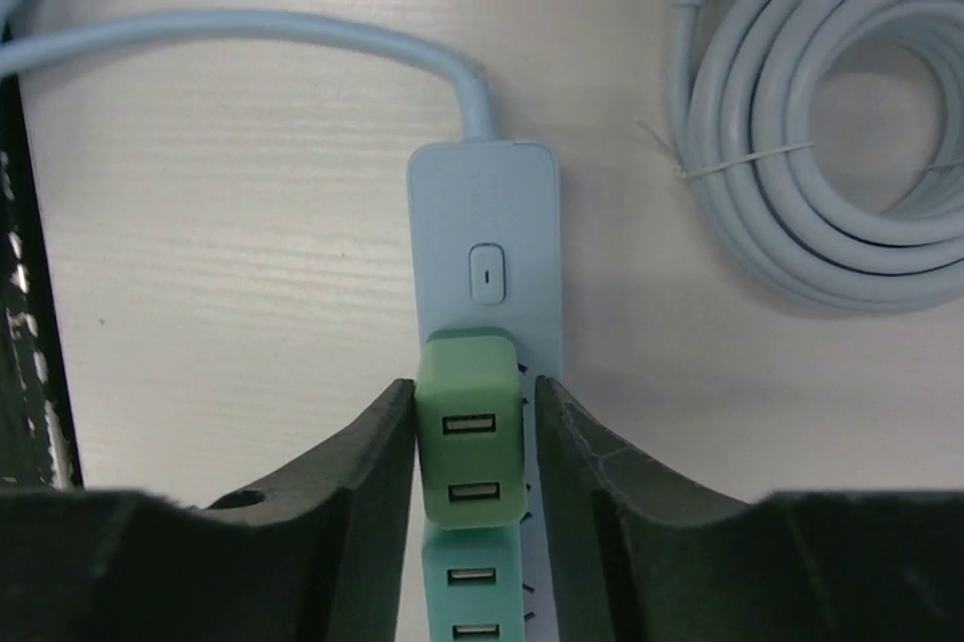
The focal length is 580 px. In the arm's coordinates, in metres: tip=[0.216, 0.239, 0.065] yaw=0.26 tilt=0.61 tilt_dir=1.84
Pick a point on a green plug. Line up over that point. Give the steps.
Green plug: pixel (469, 393)
Going straight down, the gripper lands at: (474, 388)
Error right in the picture ≈ -0.001 m
Error up in the picture ≈ 0.003 m
Picture right, in the arm's axes = (cos(yaw), sin(yaw)) = (cos(0.26), sin(0.26)) = (0.966, 0.257)
Picture up, in the arm's axes = (-sin(yaw), cos(yaw)) = (-0.257, 0.966)
Move = error right × picture right + error up × picture up = -0.001 × (0.966, 0.257) + 0.003 × (-0.257, 0.966) = (-0.002, 0.003) m
Target = tip + move = (0.216, 0.239) + (-0.002, 0.003) = (0.214, 0.242) m
Distance to move = √((-0.002)² + 0.003²) = 0.004 m
Lined up to begin with (within 0.02 m)? 0.004 < 0.02, so yes
